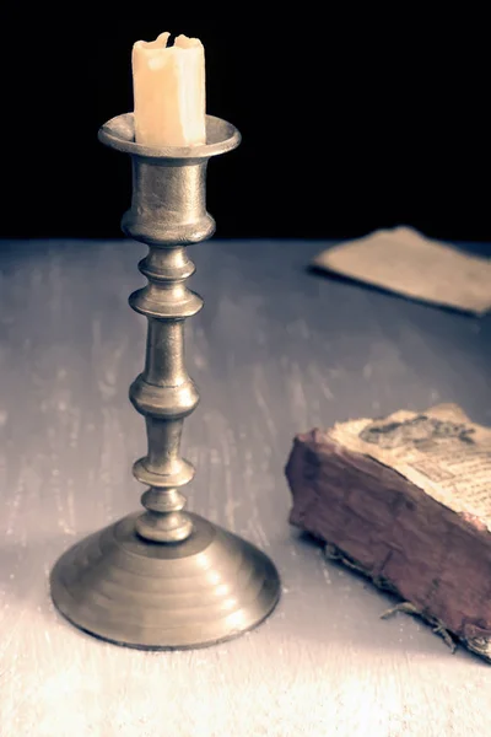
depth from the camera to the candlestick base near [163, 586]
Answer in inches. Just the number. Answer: 37.6
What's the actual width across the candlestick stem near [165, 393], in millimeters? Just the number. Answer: 28
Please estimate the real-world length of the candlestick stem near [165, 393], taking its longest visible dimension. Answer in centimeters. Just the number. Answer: 12.2
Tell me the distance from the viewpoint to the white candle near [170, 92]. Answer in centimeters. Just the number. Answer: 86.7
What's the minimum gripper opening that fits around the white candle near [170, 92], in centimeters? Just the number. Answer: 2.8
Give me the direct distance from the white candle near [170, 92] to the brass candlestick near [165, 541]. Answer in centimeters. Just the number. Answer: 20.8
